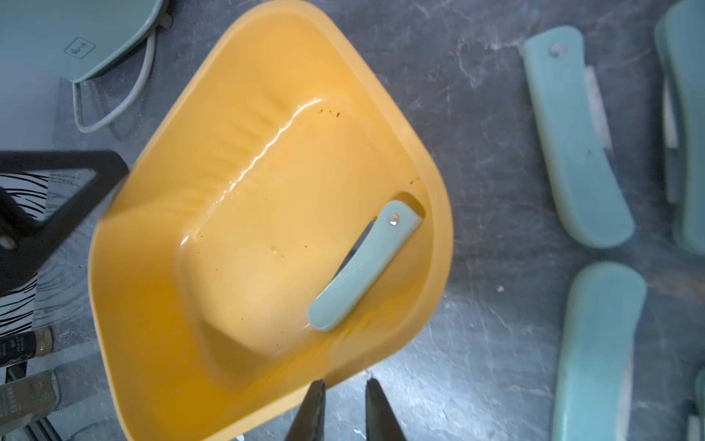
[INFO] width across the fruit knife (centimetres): 2.2
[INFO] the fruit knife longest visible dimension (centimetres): 9.8
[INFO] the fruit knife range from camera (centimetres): 15.6
